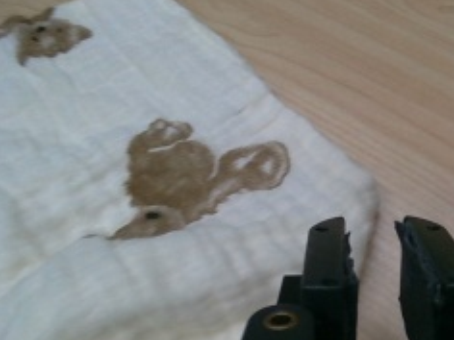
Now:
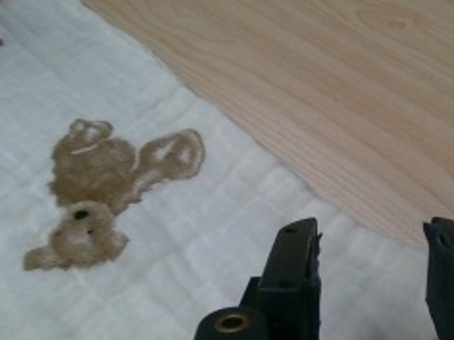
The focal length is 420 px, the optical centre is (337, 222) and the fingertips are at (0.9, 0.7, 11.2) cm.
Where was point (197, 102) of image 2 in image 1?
[284, 113]
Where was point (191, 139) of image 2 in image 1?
[276, 151]
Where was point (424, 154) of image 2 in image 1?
out of view
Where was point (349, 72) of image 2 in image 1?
[406, 61]
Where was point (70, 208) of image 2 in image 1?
[142, 209]
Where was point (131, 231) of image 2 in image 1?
[201, 237]
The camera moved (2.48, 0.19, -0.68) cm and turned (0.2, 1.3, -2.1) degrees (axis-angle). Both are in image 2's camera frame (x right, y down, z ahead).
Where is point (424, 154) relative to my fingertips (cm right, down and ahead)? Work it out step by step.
Same point in image 1: out of view, so can't triangulate
Depth: about 17.2 cm
Right of the camera = (x - centre x) * depth / focal length = (424 - 337) * 17.2 / 420 = 3.6 cm
Down from the camera = (y - centre y) * depth / focal length = (154 - 222) * 17.2 / 420 = -2.8 cm
Offset = (right, down, depth) - fingertips = (3.6, -2.8, 17.2) - (0.9, 0.7, 11.2) = (2.7, -3.5, 6.0) cm
Between the fingers? no
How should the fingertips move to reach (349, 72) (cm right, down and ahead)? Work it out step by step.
Same point in image 1: (406, 61)
Lens distortion: small
Corrected for the turn = (406, 61) rotated by (-0.2, -1.3, 2.1) degrees = (402, 66)
Parallax in x = 402 - 349 = 53 px
Pixels from centre = 402 - 337 = 65 px
Depth = (focal length * move right - pixels from centre * move ahead) / parallax = (420 * 2.48 - 65 * (-0.68)) / 53 = (1041.6 - (-44.2)) / 53 = 1085.8 / 53 = 20.5 cm
Right of the camera = (x - centre x) * depth / focal length = (349 - 337) * 20.5 / 420 = 0.6 cm
Down from the camera = (y - centre y) * depth / focal length = (72 - 222) * 20.5 / 420 = -7.3 cm
Offset = (right, down, depth) - fingertips = (0.6, -7.3, 20.5) - (0.9, 0.7, 11.2) = (-0.3, -8.0, 9.3) cm
Between the fingers? no
